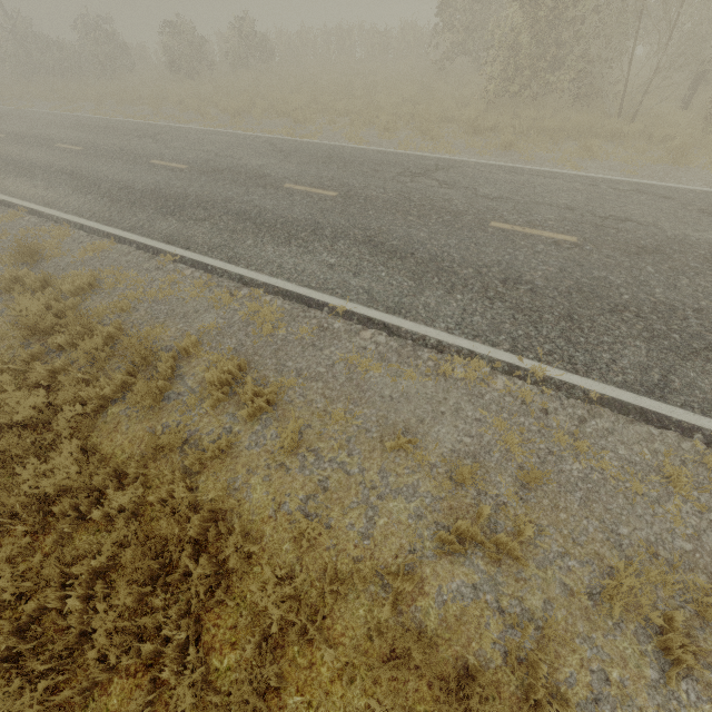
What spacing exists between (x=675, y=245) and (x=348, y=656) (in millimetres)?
8841

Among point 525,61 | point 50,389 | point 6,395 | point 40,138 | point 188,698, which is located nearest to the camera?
point 188,698

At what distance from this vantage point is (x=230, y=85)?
1850 cm

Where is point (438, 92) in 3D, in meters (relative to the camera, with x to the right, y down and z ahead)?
(3.47, -11.01, 14.90)

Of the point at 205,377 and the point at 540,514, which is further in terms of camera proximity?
the point at 205,377

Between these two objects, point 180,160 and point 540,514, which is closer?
point 540,514

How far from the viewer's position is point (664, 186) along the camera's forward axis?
28.6 feet

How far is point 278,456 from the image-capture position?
4.97 metres

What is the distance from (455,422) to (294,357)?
2870 millimetres

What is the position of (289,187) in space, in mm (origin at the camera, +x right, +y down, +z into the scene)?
(-1872, -4768, 10070)

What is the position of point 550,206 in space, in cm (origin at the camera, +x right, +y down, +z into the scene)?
(453, -349, 830)

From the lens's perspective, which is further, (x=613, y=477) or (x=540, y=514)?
(x=613, y=477)

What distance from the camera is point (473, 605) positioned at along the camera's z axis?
3.71 meters

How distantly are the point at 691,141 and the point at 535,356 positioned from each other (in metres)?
10.6

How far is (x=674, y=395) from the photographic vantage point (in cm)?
491

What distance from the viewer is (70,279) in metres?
8.03

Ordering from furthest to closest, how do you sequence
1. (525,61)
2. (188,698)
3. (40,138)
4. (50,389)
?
1. (40,138)
2. (525,61)
3. (50,389)
4. (188,698)

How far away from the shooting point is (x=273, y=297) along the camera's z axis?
7.28 meters

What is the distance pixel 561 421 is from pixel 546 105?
13.6 meters

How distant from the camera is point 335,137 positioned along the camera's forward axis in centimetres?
1337

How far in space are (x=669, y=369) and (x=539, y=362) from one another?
1752 millimetres

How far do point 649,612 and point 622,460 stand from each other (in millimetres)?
1840

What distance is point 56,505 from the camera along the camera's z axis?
4.96 meters
